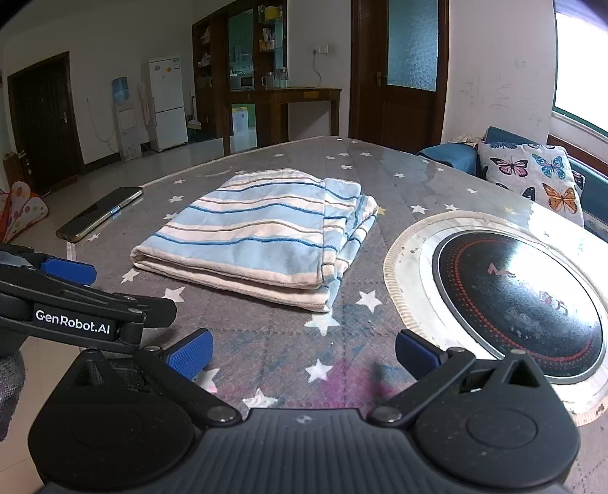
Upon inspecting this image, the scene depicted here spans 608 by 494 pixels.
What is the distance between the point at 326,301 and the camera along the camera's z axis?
0.681ft

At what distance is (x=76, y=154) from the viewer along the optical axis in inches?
115.93

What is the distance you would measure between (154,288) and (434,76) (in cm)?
250.3

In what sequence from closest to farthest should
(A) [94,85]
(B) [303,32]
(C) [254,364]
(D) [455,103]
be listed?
(C) [254,364]
(D) [455,103]
(B) [303,32]
(A) [94,85]

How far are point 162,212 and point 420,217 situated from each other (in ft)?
1.148

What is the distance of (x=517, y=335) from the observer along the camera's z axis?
18.5 cm

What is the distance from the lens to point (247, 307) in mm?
217

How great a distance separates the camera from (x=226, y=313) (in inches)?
8.34

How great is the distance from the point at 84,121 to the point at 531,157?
5.017m

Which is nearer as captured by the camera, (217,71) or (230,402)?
(230,402)

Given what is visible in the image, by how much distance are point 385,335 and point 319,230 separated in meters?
0.111

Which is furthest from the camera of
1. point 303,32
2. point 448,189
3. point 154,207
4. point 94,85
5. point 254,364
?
point 94,85

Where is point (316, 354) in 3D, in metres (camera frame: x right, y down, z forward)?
(0.008, 0.060, 0.182)

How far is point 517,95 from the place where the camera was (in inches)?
47.00

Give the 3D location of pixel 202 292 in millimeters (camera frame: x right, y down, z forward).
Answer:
(-87, 25, 231)

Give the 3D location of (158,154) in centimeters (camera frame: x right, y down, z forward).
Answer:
(-209.7, -158.1, 348.0)

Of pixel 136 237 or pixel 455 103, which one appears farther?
pixel 455 103

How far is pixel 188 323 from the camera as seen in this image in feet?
0.664

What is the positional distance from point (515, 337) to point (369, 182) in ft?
1.070

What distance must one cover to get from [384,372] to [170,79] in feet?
14.557

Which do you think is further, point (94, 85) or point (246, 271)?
point (94, 85)

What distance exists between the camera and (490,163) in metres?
1.213

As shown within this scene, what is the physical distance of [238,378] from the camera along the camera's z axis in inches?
6.53
